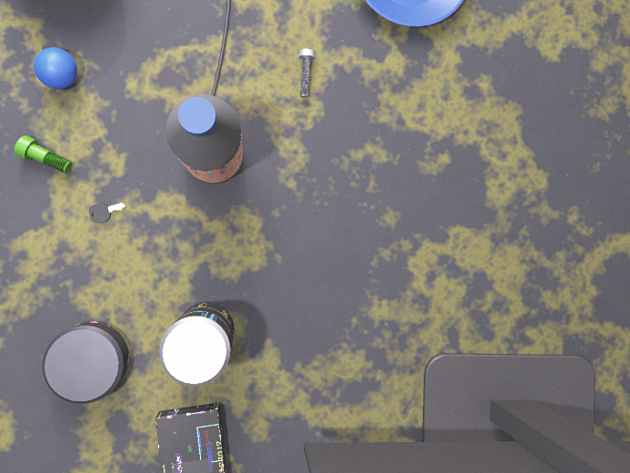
[INFO] which farther the can at (198, 345) vs the surface at (167, 247): The surface at (167, 247)
[INFO] true distance the bolt at (305, 69) to the can at (198, 345): 13.4 inches
[INFO] distance the surface at (604, 209) to the ball at (55, 68): 26.8 inches
[INFO] the monitor at (496, 468) depth: 19.2 inches
[INFO] sensor-to-ball at (55, 68) distance: 20.9 inches
